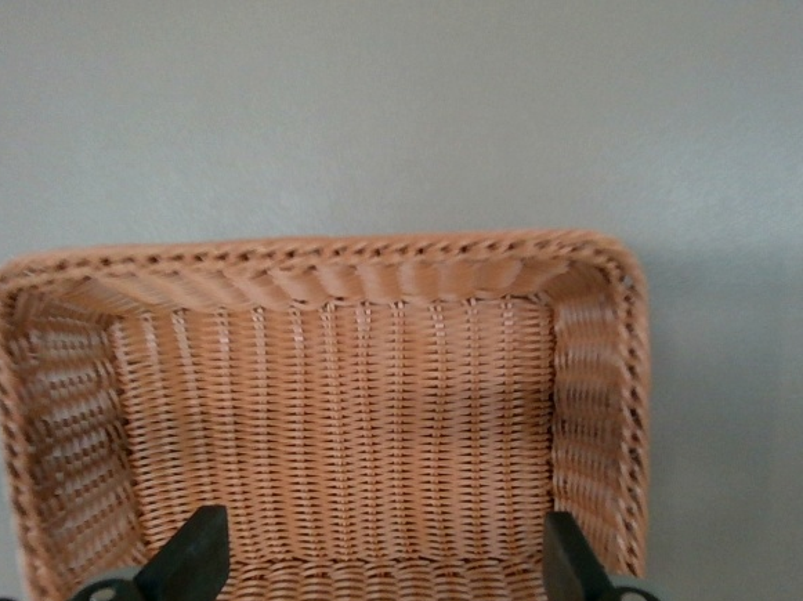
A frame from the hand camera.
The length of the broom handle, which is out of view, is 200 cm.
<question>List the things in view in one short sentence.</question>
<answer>A woven brown basket on a plain grey surface and two dark gripper fingers are in view.</answer>
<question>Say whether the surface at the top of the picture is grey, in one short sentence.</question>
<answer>Yes, the surface at the top is grey.</answer>
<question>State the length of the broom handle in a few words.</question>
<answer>200 cm</answer>
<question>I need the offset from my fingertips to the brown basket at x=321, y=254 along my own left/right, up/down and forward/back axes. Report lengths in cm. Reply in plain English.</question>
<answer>4.0 centimetres left, 9.4 centimetres up and 11.6 centimetres forward, gripper frame.</answer>
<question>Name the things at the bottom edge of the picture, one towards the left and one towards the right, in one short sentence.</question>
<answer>They are the dark fingers of the gripper.</answer>
